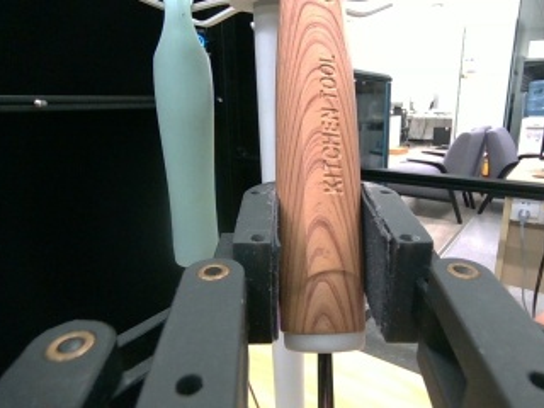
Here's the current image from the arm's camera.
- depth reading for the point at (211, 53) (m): 1.4
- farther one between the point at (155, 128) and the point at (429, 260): point at (155, 128)
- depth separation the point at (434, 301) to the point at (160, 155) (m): 1.3
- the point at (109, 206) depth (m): 1.2
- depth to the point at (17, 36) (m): 1.0
